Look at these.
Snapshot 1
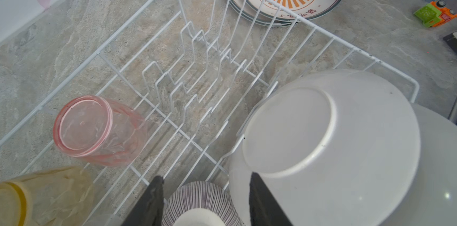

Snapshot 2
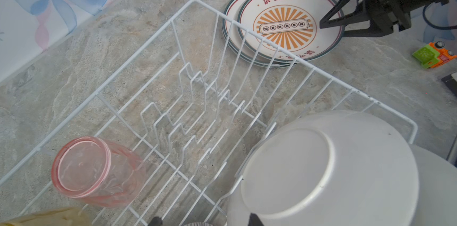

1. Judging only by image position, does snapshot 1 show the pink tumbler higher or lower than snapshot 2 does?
higher
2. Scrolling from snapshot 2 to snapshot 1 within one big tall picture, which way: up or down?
down
